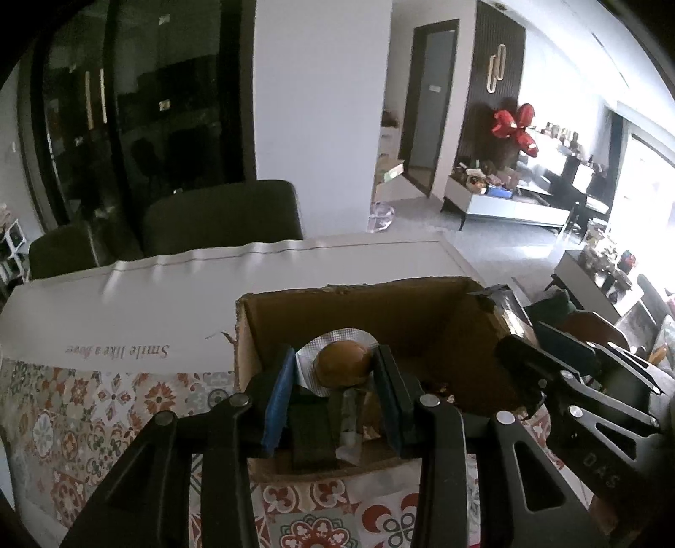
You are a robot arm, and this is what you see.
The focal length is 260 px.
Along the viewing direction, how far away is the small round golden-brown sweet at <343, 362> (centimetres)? 11.0
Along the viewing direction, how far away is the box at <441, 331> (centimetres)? 29.8
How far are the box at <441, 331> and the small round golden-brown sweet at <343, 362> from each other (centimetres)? 22.9
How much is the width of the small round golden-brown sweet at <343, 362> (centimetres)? 2.4
